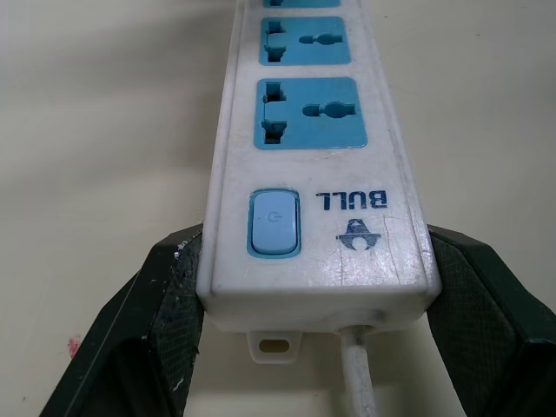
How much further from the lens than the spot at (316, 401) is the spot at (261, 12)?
42 millimeters.
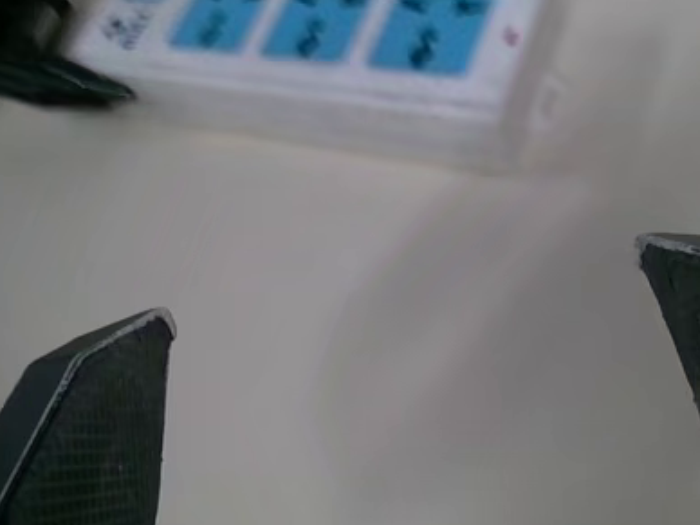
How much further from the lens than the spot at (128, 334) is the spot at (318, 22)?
148 millimeters.
